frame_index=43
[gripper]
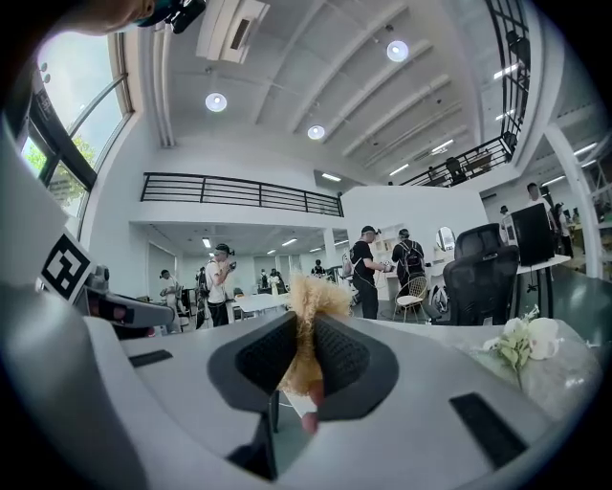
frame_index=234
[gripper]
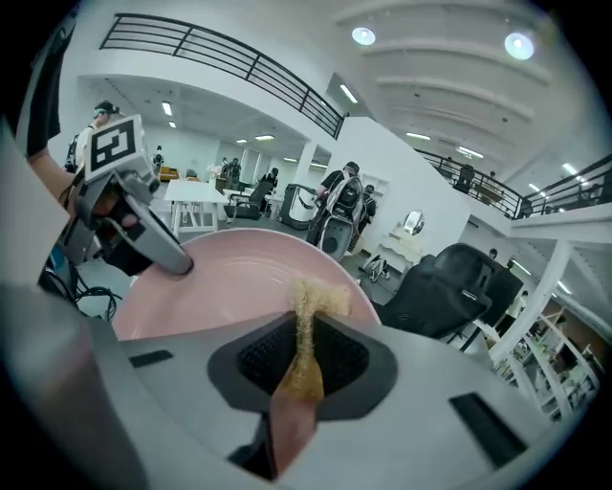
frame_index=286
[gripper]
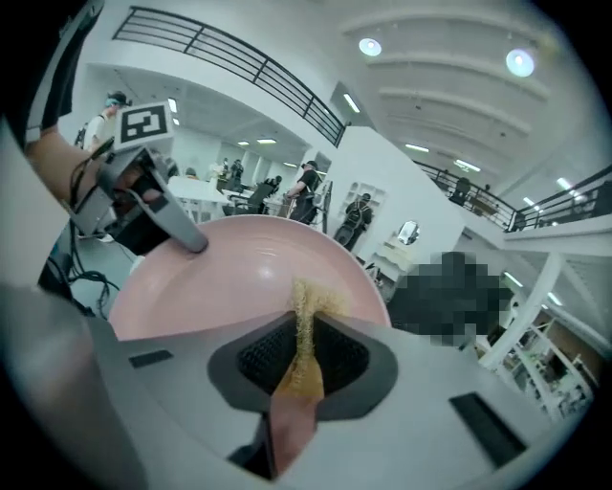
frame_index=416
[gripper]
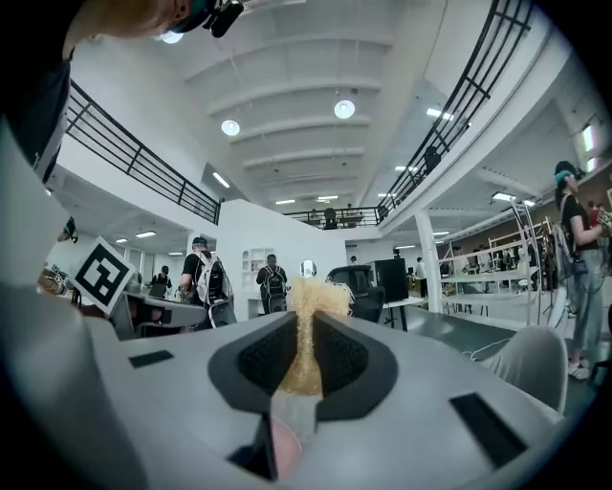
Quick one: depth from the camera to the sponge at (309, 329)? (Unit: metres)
0.10

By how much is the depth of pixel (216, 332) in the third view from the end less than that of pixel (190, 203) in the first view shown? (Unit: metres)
2.65

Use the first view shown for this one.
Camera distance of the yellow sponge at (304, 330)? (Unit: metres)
0.10

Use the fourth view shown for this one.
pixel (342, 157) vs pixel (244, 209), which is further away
pixel (342, 157)

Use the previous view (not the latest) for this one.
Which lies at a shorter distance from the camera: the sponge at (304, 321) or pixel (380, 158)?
sponge at (304, 321)

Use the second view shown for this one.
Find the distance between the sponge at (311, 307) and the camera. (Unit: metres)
0.11

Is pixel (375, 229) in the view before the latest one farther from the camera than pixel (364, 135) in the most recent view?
nope

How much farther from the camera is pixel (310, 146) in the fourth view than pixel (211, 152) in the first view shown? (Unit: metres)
1.97

